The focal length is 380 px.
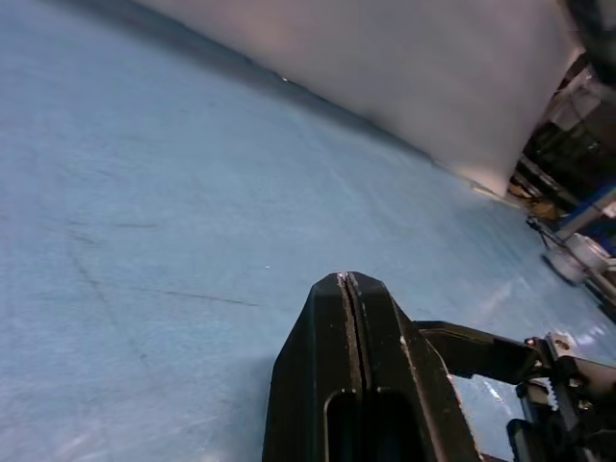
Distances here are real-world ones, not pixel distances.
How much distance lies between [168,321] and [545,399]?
164 millimetres

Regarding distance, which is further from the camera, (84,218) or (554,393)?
(84,218)

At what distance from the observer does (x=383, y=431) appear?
2.49 inches

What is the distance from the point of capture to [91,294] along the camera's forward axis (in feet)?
0.526

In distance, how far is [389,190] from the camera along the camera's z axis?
46.3 centimetres

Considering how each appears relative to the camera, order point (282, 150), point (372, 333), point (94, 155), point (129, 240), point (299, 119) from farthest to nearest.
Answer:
point (299, 119) → point (282, 150) → point (94, 155) → point (129, 240) → point (372, 333)

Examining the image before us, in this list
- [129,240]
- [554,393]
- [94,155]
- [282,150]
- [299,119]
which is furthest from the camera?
[299,119]

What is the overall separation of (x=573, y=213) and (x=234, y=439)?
38.24 inches

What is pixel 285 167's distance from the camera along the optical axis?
0.352 meters

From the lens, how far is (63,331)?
0.144 metres

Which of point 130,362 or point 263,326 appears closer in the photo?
point 130,362

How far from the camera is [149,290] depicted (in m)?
0.182

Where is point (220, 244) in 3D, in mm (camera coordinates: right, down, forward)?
(-54, 6, 232)

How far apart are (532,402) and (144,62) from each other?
15.27 inches

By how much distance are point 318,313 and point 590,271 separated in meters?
0.732

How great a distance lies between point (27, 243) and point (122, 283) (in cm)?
4.3

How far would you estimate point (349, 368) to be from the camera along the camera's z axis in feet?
0.212

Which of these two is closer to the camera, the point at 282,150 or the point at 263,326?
the point at 263,326

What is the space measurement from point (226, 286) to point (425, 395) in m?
0.164

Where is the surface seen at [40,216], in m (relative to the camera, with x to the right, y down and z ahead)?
(-0.127, -0.009, 0.176)

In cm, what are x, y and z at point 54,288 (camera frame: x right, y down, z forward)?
(-10.5, 2.2, 15.3)

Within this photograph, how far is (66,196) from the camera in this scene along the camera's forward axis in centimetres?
19.2

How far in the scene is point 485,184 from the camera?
82.4 cm
